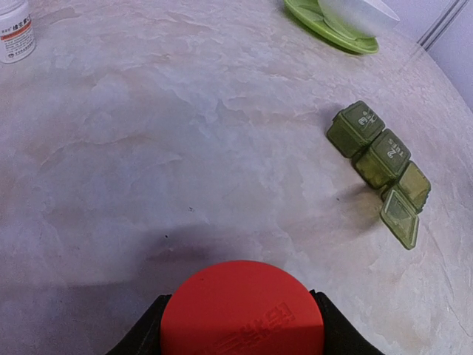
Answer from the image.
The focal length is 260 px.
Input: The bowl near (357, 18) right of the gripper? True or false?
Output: true
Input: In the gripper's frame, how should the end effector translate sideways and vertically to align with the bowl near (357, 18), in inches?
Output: It's 6 in to the right and 6 in up.
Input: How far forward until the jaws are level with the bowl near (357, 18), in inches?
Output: Approximately 9 in.
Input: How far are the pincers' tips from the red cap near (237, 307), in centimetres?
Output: Looks like 3 cm.
